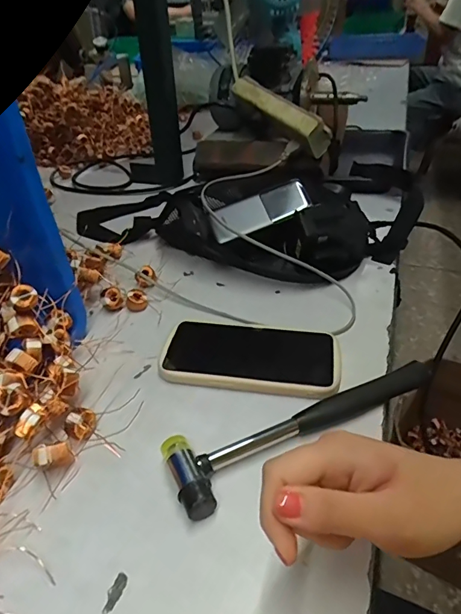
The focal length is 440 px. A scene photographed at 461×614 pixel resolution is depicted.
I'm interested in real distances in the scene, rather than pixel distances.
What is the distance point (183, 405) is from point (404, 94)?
3.913ft

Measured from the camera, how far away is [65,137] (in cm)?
91.6

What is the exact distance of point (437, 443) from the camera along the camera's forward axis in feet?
3.384

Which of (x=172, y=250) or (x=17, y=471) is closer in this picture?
(x=17, y=471)

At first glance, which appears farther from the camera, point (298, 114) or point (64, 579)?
point (298, 114)

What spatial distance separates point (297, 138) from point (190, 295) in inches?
11.93

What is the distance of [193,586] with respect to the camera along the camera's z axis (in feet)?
0.925

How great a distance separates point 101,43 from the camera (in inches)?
49.71

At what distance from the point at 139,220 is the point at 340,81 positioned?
118.6 centimetres

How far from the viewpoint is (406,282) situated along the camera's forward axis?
5.464 feet

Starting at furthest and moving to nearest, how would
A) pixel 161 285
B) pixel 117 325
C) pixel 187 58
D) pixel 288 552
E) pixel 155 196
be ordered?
pixel 187 58, pixel 155 196, pixel 161 285, pixel 117 325, pixel 288 552

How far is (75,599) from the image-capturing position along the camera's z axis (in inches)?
10.99

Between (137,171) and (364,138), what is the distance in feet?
1.486

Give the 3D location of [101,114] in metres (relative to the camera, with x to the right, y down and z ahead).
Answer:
(-0.298, -0.444, 0.984)

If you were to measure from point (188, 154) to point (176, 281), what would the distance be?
0.403m

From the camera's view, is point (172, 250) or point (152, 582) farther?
point (172, 250)

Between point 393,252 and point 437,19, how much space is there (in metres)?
2.091

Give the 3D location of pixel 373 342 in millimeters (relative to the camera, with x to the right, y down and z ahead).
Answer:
(145, 35, 447)

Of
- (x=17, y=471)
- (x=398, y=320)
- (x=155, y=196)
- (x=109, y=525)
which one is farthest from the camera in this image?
(x=398, y=320)

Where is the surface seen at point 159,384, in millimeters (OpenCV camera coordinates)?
(-66, 72, 411)

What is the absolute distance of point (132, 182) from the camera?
777 millimetres

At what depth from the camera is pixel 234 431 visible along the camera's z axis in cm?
36.8

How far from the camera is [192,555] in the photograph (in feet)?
0.966
